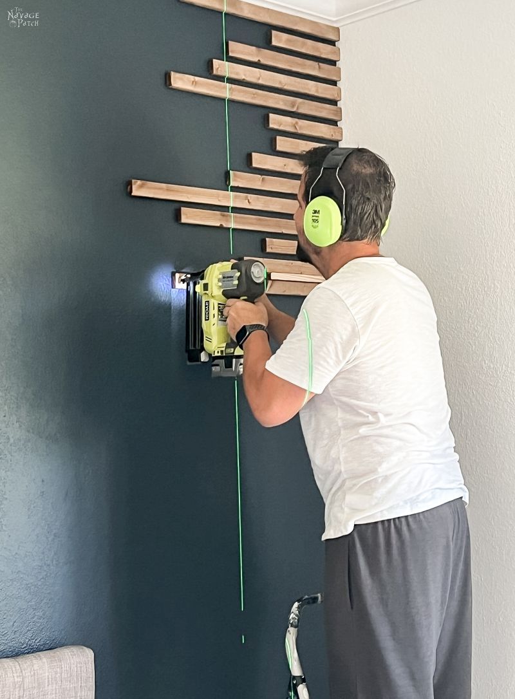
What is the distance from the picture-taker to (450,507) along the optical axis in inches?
72.5

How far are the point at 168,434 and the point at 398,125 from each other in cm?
115

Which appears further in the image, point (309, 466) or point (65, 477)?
point (309, 466)

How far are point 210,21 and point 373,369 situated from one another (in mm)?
1208

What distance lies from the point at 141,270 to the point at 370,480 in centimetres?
84

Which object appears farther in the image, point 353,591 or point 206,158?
point 206,158

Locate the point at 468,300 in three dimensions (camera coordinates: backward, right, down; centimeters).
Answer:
(-232, 59, -14)

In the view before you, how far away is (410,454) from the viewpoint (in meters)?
1.78

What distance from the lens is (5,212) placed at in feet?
6.39

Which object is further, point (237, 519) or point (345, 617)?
point (237, 519)

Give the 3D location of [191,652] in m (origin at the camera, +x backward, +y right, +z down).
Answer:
(-2.21, -0.17, 0.80)

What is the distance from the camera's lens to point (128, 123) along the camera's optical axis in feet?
7.14

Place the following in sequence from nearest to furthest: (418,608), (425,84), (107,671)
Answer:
(418,608), (107,671), (425,84)

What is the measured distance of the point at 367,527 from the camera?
5.77 feet

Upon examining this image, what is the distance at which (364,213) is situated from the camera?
1897 mm

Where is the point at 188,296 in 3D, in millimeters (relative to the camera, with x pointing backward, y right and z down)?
(-2191, -180, -139)

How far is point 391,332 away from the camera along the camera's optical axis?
1.78 metres

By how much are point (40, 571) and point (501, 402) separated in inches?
49.4

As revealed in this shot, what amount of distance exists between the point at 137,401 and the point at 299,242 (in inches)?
22.9

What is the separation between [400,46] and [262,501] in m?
1.41

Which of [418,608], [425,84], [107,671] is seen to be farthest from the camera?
[425,84]

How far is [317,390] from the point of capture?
174 cm

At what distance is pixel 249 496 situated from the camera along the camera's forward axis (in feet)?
7.80
